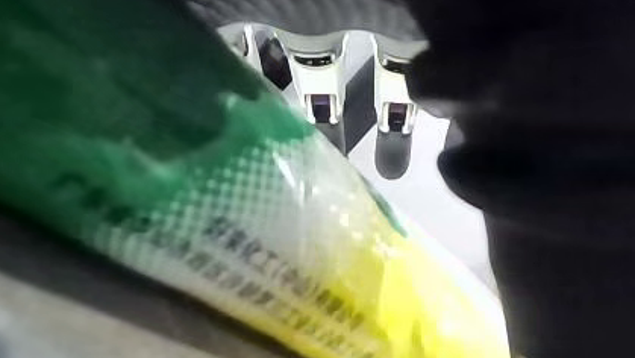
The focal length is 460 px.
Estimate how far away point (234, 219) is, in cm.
7.5
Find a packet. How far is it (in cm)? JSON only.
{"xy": [332, 267], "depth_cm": 8.8}
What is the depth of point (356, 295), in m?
0.094
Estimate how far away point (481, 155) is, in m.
0.061
